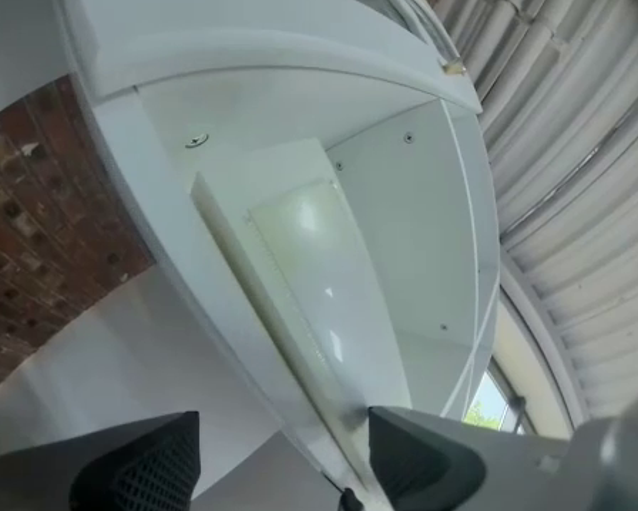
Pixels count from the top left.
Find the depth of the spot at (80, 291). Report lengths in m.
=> The camera is 0.407 m from the spot at (80, 291).
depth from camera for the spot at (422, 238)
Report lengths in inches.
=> 12.7 in from the camera.
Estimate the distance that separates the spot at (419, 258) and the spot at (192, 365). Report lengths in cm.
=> It's about 65.1 cm.
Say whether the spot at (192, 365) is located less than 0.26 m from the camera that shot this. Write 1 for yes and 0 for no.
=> 0
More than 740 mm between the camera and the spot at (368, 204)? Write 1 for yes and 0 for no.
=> 0
